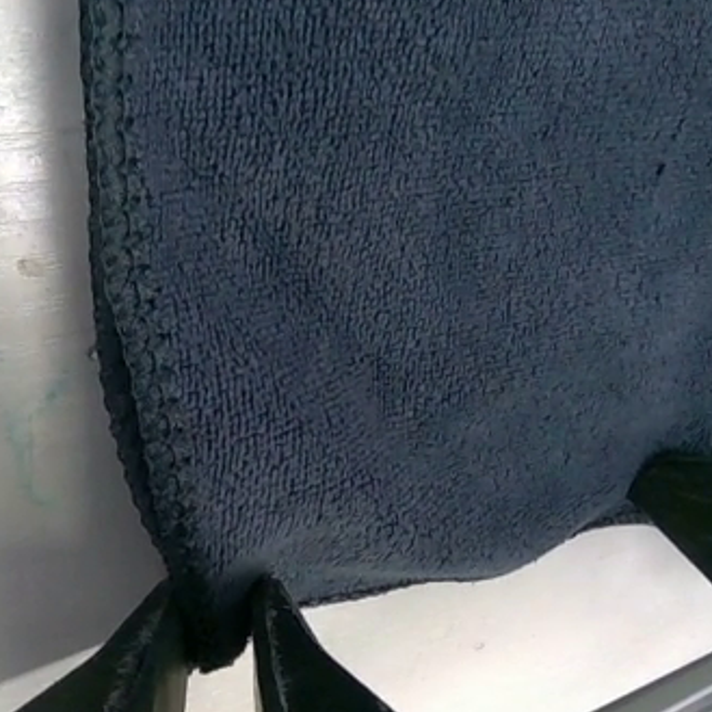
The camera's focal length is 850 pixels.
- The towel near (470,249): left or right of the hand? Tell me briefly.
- Right, that's it.
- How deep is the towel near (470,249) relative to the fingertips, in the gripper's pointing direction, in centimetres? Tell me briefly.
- Close to 3.5 centimetres.
